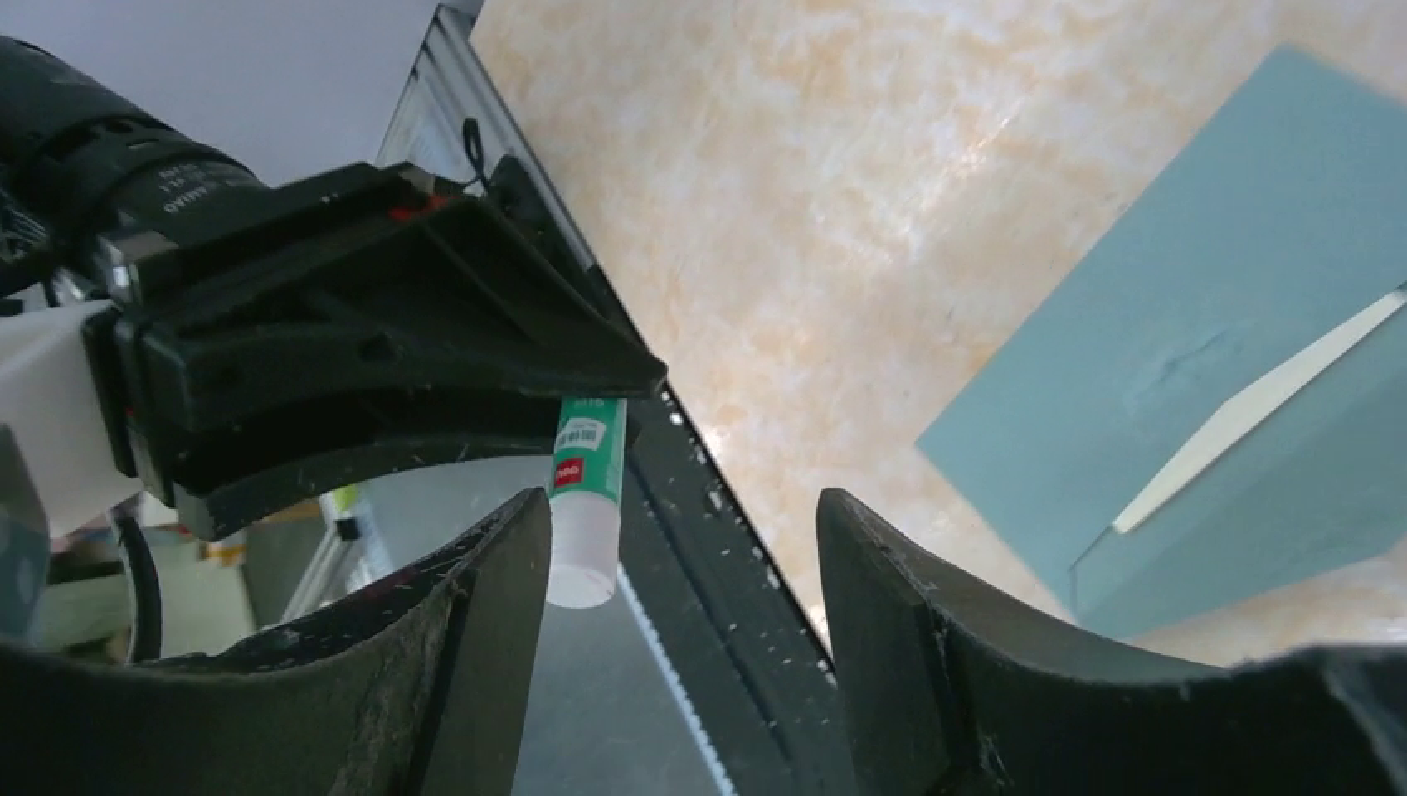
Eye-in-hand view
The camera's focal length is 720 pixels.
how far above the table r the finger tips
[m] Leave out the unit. 0.246
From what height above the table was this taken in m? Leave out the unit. 0.353
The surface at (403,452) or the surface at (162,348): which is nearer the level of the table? surface at (403,452)
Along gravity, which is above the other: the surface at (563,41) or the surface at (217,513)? surface at (217,513)
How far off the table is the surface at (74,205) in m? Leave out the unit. 0.327
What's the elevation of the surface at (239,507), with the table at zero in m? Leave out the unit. 0.301
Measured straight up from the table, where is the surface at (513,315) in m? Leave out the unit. 0.240
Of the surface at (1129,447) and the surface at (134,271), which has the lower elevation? surface at (1129,447)
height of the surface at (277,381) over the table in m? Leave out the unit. 0.299
